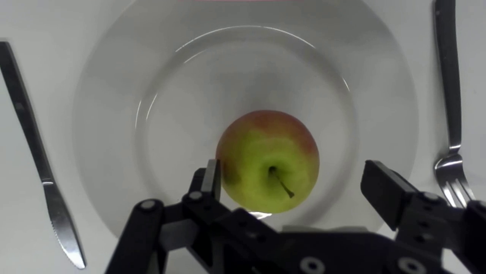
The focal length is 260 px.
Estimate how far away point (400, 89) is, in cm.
19.2
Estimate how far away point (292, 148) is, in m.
0.148
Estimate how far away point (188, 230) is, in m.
0.108
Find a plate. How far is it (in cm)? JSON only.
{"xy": [106, 114], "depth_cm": 19.1}
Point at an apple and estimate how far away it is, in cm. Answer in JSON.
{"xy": [273, 160], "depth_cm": 14.8}
